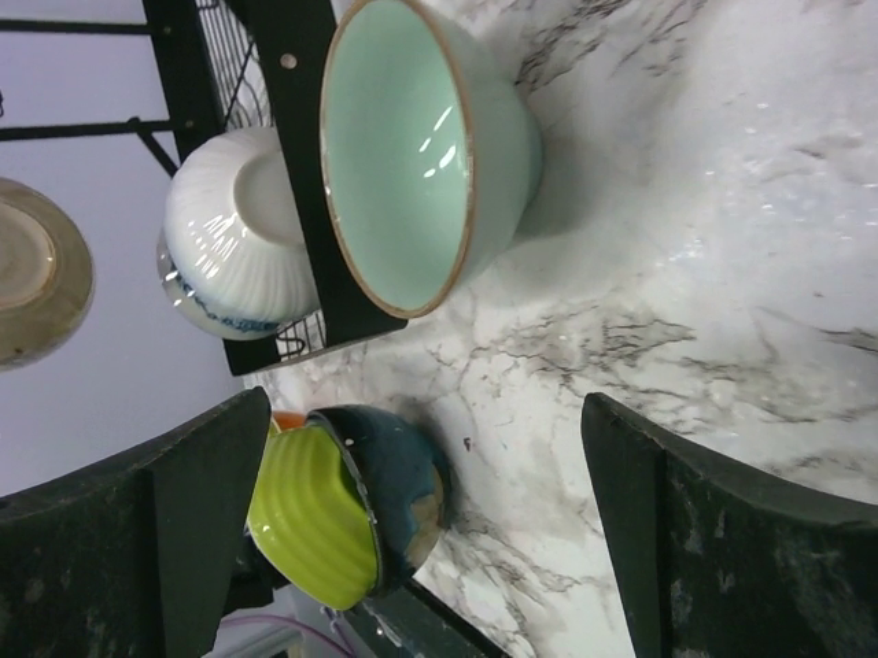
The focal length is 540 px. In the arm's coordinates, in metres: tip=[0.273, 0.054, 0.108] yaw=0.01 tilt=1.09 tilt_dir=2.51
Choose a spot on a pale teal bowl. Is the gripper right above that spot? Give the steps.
Pale teal bowl: at (431, 151)
Spot straight below the gripper: (647, 338)
Offset right in the image ≈ -0.108 m
Offset up in the image ≈ 0.068 m
Image right, in the arm's axes = (cos(yaw), sin(yaw)) = (cos(0.01), sin(0.01)) = (1.000, 0.010)
Image up, in the arm's axes = (-sin(yaw), cos(yaw)) = (-0.010, 1.000)
Move = offset right × image right + offset up × image up = -0.108 × (1.000, 0.010) + 0.068 × (-0.010, 1.000) = (-0.109, 0.067) m
Goal = tip + move = (0.273, 0.054) + (-0.109, 0.067) = (0.164, 0.121) m
Distance to move = √((-0.109)² + 0.067²) = 0.128 m
Lined up (within 0.02 m)? 0.128 ≥ 0.02, so no
